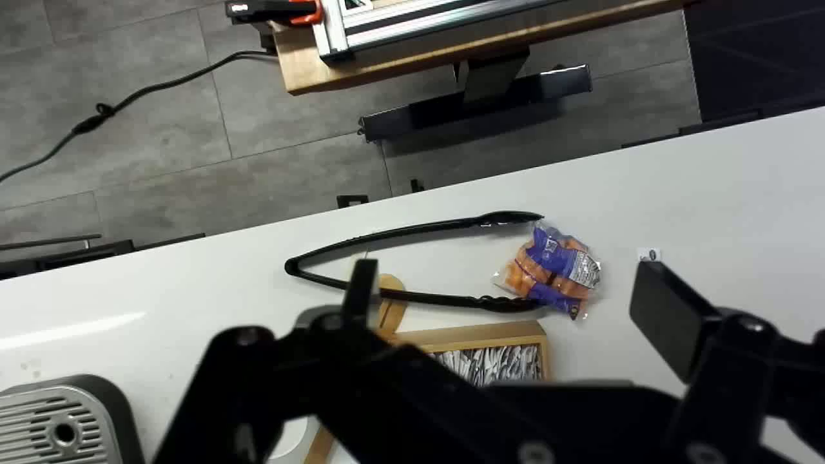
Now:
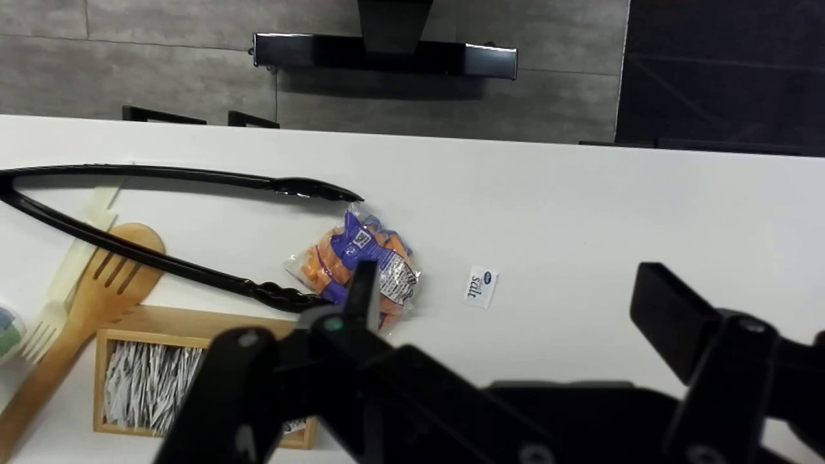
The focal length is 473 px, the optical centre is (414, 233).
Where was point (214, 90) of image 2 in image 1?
[334, 172]
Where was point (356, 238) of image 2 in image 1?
[547, 246]
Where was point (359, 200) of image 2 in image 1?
[541, 217]
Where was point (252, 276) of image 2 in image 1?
[472, 293]
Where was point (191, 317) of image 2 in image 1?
[436, 333]
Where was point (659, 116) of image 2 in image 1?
[740, 83]
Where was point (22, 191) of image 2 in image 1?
[305, 269]
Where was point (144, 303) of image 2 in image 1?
[397, 331]
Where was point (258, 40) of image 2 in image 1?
[365, 121]
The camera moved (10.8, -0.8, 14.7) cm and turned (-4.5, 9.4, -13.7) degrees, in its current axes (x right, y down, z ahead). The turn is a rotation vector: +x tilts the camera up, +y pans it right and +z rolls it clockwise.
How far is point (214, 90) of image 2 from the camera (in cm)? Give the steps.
Same point in image 1: (334, 172)
Lens distortion: small
With the camera's turn undone = (334, 172) rotated by (4.5, -9.4, 13.7) degrees = (273, 103)
Disparity in x = 273 - 214 = 59 px
Pixels from centre = 273 - 414 = -141 px
Depth = (focal length * move right - pixels from centre * move ahead) / disparity = (473 * 10.8 - (-141) * 14.7) / 59 = (5108.4 - (-2072.7)) / 59 = 7181.1 / 59 = 121.7 cm
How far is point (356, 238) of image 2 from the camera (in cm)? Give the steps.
Same point in image 1: (547, 246)
Lens distortion: small
With the camera's turn undone = (547, 246) rotated by (4.5, -9.4, 13.7) degrees = (465, 230)
Disparity in x = 465 - 356 = 109 px
Pixels from centre = 465 - 414 = 51 px
Depth = (focal length * move right - pixels from centre * move ahead) / disparity = (473 * 10.8 - 51 * 14.7) / 109 = (5108.4 - 749.7) / 109 = 4358.7 / 109 = 40.0 cm
